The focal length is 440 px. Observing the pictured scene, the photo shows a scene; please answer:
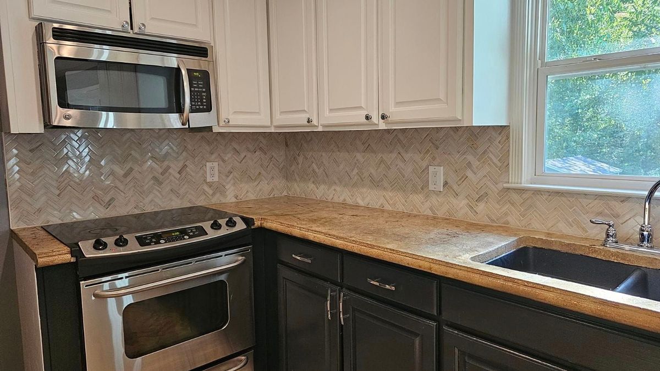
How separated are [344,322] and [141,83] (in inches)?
54.8

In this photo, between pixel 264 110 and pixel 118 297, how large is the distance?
1.22 metres

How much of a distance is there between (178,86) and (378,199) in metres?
1.17

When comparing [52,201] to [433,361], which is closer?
[433,361]

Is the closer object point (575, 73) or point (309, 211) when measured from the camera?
point (575, 73)

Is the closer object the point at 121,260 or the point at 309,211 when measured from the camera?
the point at 121,260

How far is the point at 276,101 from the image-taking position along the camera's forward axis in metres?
2.46

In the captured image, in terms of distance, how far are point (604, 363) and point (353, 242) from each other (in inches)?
34.0

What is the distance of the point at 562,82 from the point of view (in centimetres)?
175

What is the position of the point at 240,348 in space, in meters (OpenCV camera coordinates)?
(-0.44, 0.79, 2.14)

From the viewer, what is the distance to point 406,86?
1810mm

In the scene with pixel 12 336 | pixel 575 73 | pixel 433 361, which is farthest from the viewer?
pixel 12 336

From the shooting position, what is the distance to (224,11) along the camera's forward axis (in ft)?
7.50

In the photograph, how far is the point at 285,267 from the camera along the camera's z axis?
2078 millimetres

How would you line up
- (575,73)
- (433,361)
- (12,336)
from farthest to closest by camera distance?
(12,336) > (575,73) > (433,361)

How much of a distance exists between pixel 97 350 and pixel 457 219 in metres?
1.61

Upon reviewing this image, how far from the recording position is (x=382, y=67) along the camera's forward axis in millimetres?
1896

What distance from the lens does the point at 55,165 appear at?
2125 mm

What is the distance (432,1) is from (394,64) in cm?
28

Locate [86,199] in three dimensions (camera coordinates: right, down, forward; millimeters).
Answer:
(-1229, 69, 2221)

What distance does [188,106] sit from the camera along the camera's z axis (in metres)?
2.14

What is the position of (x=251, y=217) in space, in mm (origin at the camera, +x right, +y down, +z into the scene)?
(-388, 160, 2164)

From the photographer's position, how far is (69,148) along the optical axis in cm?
216
